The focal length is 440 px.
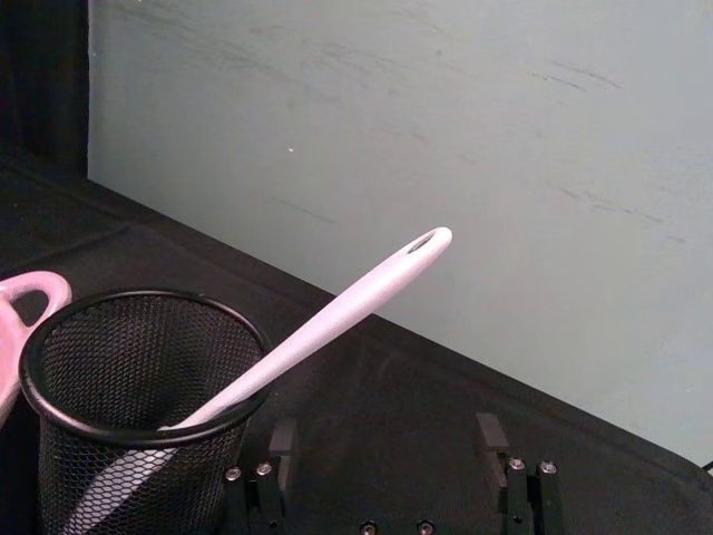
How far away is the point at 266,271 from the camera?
438 mm

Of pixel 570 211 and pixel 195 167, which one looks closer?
pixel 570 211

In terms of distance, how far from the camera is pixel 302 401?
31.9 centimetres

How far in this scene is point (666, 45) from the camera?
0.54 meters

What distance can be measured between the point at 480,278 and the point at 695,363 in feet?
1.13

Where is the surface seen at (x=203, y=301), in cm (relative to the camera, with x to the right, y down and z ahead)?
(-7.2, 1.6, 20.7)

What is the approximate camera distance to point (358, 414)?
0.33 m

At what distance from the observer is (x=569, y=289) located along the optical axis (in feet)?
2.22

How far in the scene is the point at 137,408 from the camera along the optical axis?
215mm

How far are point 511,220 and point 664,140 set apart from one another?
21.5cm

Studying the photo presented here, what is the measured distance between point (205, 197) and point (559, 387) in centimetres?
71.6

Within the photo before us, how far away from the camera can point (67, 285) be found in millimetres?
221

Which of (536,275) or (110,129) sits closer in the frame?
(536,275)

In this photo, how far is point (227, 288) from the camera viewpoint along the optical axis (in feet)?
1.31

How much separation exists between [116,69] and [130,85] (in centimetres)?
3.8

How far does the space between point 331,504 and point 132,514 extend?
0.447ft

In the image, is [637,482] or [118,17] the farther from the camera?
[118,17]

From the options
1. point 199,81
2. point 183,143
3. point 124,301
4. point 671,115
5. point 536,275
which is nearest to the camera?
point 124,301

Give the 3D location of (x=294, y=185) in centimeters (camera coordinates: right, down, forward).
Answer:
(-10.5, -14.2, 75.5)

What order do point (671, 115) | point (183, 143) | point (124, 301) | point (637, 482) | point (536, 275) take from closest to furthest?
point (124, 301)
point (637, 482)
point (671, 115)
point (536, 275)
point (183, 143)

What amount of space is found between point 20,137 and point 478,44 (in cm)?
78.8

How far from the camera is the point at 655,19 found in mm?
531

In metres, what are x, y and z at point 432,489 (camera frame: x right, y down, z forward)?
(0.051, 0.147, 0.290)
